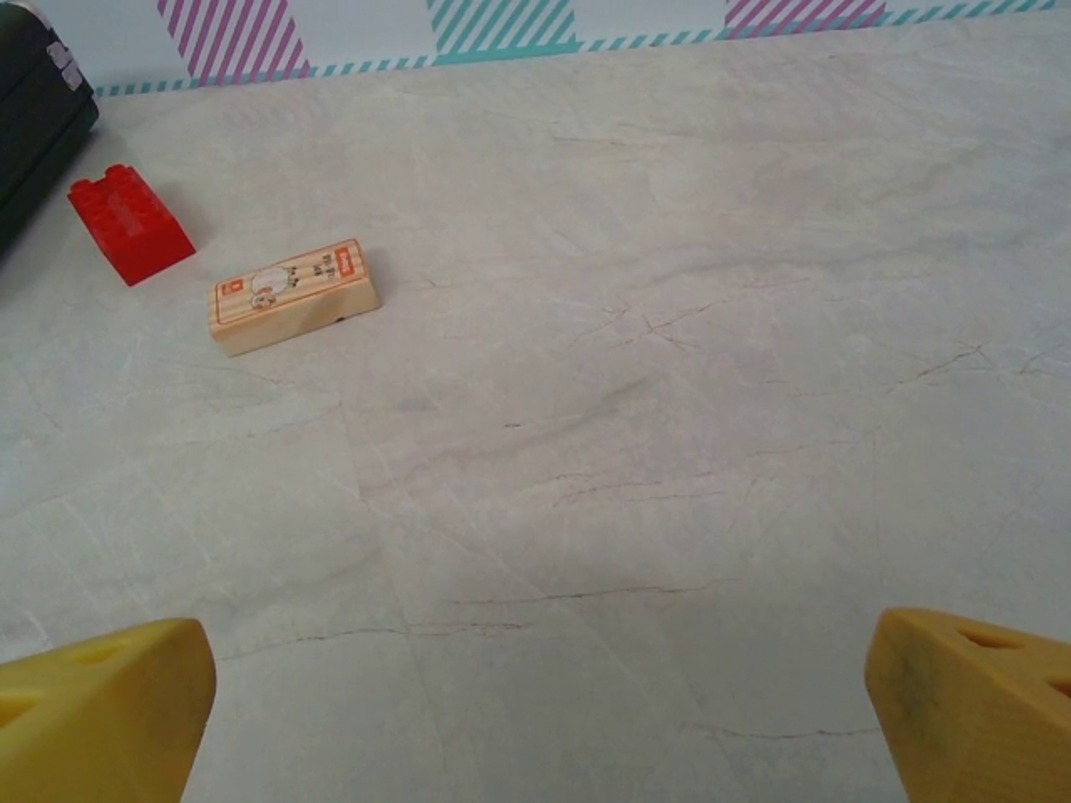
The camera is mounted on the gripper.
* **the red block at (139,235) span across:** 3 cm
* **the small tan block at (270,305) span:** 6 cm
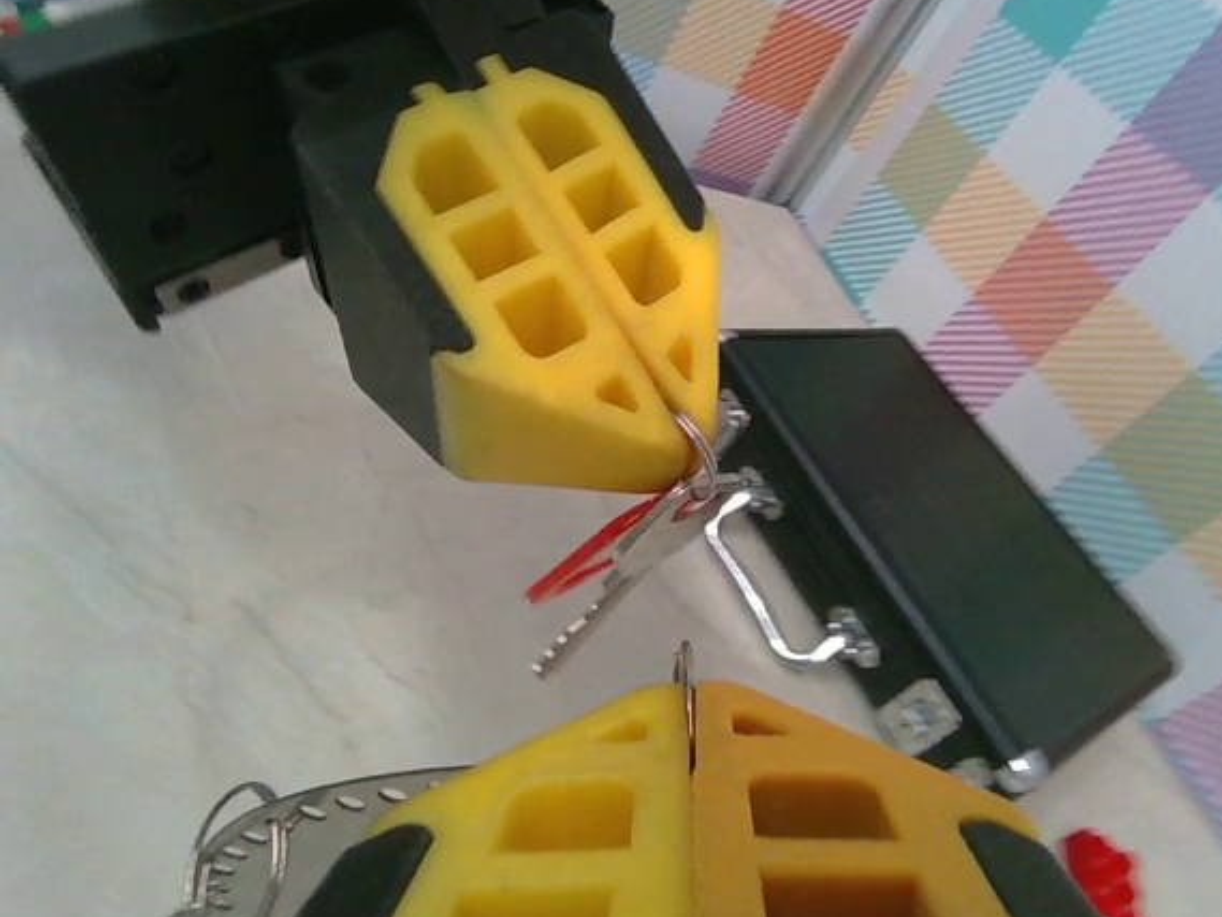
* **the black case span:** 28 cm
